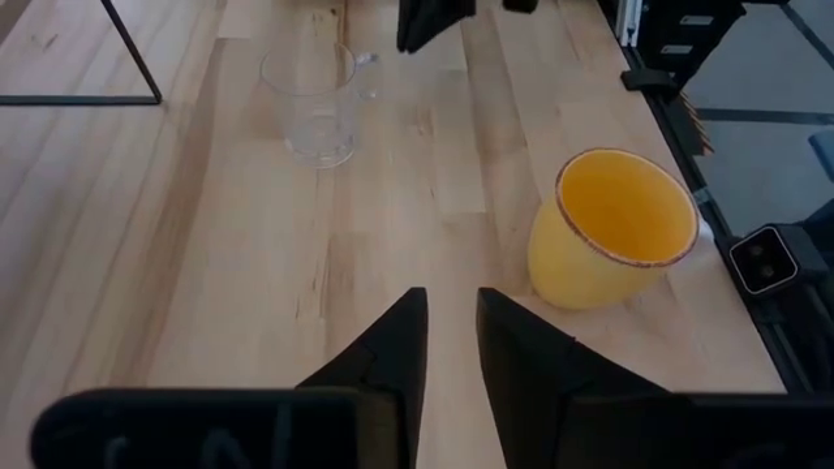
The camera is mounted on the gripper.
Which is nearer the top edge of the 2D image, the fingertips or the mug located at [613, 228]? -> the mug located at [613, 228]
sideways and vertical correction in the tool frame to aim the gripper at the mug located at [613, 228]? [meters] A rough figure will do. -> right: 0.13 meters, down: 0.04 meters
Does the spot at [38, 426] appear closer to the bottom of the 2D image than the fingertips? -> yes
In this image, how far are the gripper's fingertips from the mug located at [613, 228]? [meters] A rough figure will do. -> ~0.24 meters
